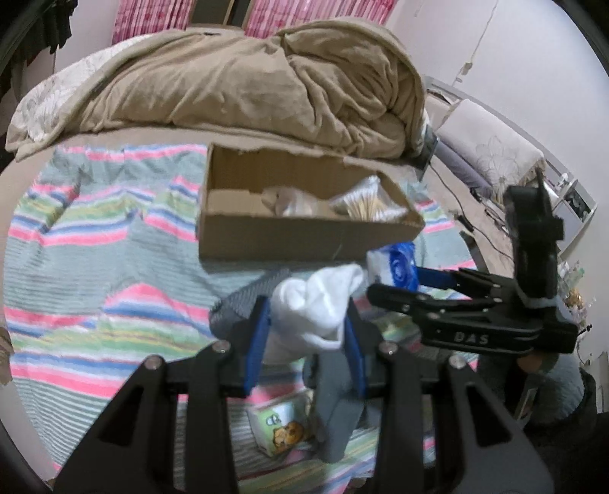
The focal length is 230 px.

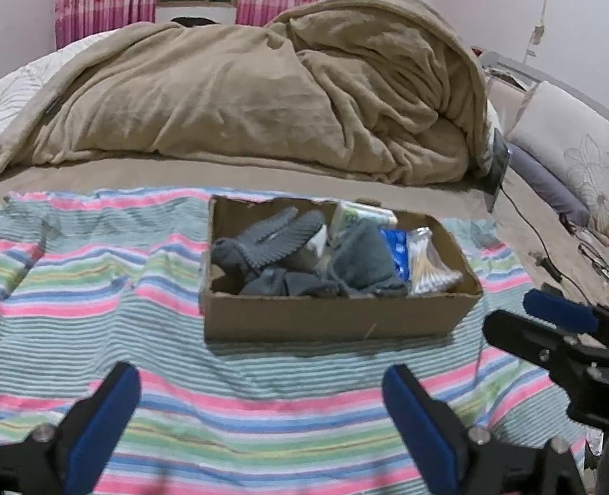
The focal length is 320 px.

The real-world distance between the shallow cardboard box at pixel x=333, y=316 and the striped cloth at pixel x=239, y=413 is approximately 109 millimetres.
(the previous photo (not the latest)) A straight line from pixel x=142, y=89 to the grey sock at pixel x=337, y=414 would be 634 millimetres long.
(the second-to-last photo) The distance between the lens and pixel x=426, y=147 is 725 millimetres.
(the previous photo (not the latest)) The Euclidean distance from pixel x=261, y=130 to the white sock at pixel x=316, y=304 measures 495 millimetres.
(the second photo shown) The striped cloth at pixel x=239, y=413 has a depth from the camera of 228 millimetres.
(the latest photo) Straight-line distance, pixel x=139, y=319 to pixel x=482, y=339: 348 millimetres.
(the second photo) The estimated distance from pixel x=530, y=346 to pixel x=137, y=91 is 597 millimetres.
